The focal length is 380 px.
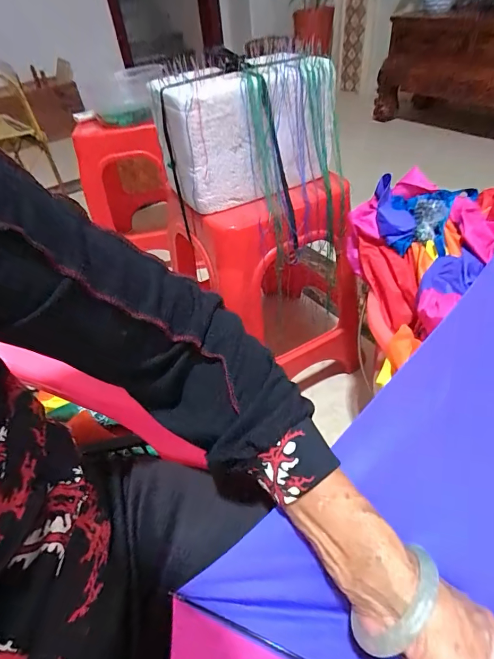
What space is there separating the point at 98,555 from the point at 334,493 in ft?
0.58

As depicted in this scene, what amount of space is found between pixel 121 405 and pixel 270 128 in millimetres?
481

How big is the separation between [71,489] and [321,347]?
70.6 centimetres

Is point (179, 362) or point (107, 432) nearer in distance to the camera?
point (179, 362)

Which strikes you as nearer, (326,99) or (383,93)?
(326,99)

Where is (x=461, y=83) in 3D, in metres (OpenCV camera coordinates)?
(1.040, -1.189, 1.844)

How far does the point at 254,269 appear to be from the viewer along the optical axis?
0.70 m

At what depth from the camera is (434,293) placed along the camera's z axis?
0.51 meters

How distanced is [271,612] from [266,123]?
0.61m

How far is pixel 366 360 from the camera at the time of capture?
3.235ft

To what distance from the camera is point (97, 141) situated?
1119 millimetres

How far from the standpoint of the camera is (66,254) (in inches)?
8.68

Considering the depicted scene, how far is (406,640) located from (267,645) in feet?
0.33

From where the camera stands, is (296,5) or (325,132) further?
(296,5)

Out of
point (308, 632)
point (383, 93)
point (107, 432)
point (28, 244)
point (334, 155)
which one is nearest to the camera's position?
point (28, 244)

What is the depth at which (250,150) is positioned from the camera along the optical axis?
1.999 feet

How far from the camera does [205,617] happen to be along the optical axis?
269 mm

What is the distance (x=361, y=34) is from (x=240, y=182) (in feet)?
6.48

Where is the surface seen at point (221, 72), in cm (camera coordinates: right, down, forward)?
(-3.9, -39.0, 57.7)

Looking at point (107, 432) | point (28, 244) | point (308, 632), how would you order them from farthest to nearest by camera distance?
point (107, 432) > point (308, 632) > point (28, 244)

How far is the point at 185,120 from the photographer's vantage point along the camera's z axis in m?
0.54

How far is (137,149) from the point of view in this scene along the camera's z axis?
1072 mm

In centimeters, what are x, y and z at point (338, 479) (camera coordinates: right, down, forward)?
(6.4, 10.4, 26.5)
